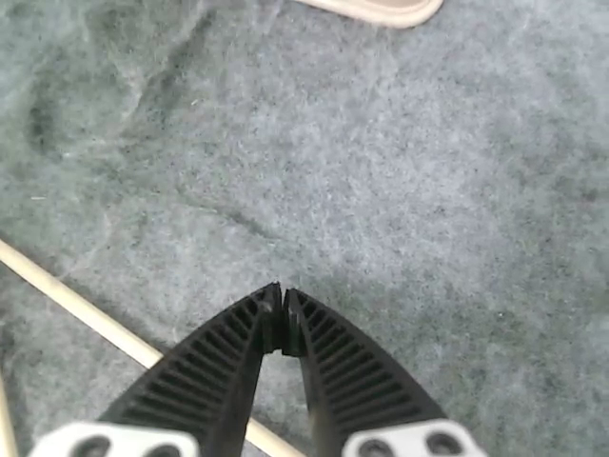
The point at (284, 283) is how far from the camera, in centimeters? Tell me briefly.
The point at (284, 283) sits about 14.3 cm away.

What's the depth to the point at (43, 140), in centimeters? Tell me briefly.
I'd estimate 15.3 cm.

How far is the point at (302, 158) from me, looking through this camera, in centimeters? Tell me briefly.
Close to 15.2 cm.

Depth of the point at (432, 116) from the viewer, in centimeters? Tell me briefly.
That's 15.4 cm.

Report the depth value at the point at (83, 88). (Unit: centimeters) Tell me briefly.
Maybe 15.7 cm.

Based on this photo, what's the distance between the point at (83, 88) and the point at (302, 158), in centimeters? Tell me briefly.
roughly 8.4 cm

